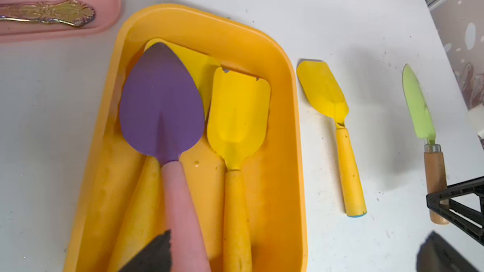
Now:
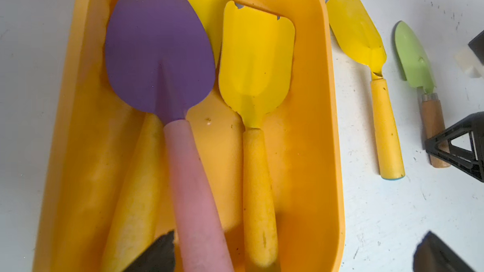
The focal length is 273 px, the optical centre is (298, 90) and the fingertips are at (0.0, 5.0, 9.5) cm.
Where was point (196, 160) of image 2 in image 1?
[186, 193]
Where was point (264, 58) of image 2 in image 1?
[244, 112]
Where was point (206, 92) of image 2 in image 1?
[197, 139]
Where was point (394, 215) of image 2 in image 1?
[359, 251]
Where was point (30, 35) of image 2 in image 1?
[61, 95]
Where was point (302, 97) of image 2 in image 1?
[275, 144]
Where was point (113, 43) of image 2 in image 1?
[126, 101]
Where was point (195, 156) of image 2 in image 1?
[186, 190]
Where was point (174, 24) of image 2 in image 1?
[173, 86]
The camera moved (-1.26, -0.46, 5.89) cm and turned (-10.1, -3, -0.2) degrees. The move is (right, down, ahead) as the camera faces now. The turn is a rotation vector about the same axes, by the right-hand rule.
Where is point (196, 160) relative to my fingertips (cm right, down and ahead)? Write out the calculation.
Same point in image 1: (186, 193)
Lens distortion: small, but non-square pixels can throw off triangulation
Depth ≈ 17.9 cm
Right of the camera ≈ -6.7 cm
Down from the camera ≈ 4.3 cm
Offset = (right, down, depth) - fingertips = (-6.7, 4.3, 17.9) - (0.0, 5.0, 9.5) = (-6.7, -0.7, 8.4) cm
Between the fingers? no
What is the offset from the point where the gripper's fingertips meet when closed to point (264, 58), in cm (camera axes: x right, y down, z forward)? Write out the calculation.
Same point in image 1: (244, 112)
Lens distortion: small
With the camera's turn undone = (244, 112) rotated by (10.1, 3, 0.2) degrees = (259, 64)
Shift in y = 64 - 58 = 6 px, too small to triangulate
Depth ≈ 24.0 cm
Right of the camera ≈ -3.0 cm
Down from the camera ≈ -2.6 cm
Offset = (right, down, depth) - fingertips = (-3.0, -2.6, 24.0) - (0.0, 5.0, 9.5) = (-3.0, -7.6, 14.5) cm
Between the fingers? no
